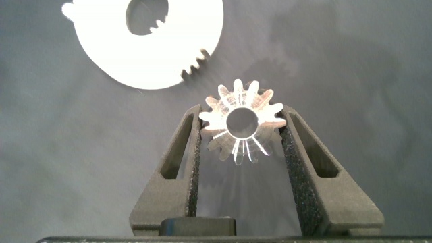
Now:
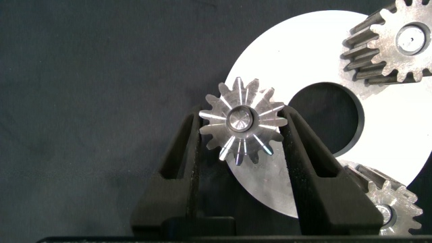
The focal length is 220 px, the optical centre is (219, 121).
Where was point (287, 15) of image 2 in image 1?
out of view
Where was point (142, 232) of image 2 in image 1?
on the gripper
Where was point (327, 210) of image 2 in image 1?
on the gripper
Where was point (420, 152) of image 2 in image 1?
[201, 11]
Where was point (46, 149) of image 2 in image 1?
out of view
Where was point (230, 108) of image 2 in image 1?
moved
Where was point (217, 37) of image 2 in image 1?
out of view
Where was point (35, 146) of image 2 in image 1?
out of view
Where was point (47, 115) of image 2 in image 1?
out of view
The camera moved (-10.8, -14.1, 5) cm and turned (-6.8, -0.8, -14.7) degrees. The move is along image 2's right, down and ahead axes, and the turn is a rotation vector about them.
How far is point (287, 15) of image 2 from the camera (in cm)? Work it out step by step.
In image 1: out of view, so can't triangulate
Estimated depth ≈ 14.1 cm
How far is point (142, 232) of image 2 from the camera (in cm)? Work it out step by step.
In image 1: it moves with the camera, so can't triangulate
Estimated depth ≈ 6.5 cm
